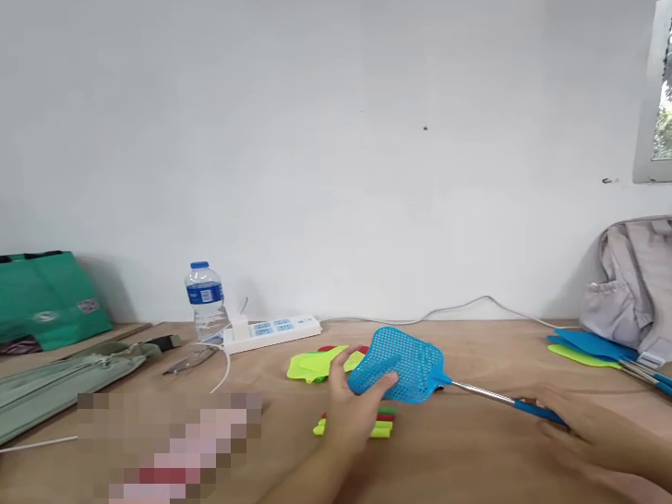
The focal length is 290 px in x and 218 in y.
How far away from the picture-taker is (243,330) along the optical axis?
0.66 meters

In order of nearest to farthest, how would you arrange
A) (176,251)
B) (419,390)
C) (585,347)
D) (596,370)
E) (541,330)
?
(419,390) → (596,370) → (585,347) → (541,330) → (176,251)

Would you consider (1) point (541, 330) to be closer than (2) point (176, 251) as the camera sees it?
Yes

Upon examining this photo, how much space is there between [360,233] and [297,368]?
15.07 inches

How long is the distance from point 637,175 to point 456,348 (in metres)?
0.67

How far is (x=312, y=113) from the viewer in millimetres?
660

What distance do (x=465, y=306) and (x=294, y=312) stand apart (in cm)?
44.3

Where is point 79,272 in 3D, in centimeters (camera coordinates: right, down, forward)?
(-61.6, 6.9, 89.0)

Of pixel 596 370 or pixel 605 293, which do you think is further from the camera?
pixel 605 293

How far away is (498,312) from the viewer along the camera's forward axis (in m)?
0.66

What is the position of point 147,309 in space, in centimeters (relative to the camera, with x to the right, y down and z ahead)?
(-50.9, 21.7, 95.7)

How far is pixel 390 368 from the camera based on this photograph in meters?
0.34

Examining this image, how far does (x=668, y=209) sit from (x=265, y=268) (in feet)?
3.24

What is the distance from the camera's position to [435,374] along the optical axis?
33.1 cm

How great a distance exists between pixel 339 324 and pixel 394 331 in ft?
1.26

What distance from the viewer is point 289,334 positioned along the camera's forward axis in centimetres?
69.1

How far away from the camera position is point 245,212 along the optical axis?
0.78 metres

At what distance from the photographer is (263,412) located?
452 millimetres

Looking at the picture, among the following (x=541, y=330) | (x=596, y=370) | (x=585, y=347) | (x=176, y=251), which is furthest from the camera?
(x=176, y=251)

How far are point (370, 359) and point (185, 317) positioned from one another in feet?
2.43

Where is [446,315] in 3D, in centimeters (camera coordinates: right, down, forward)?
(27.7, 21.2, 69.2)

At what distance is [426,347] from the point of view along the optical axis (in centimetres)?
35.5

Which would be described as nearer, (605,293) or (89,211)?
(605,293)
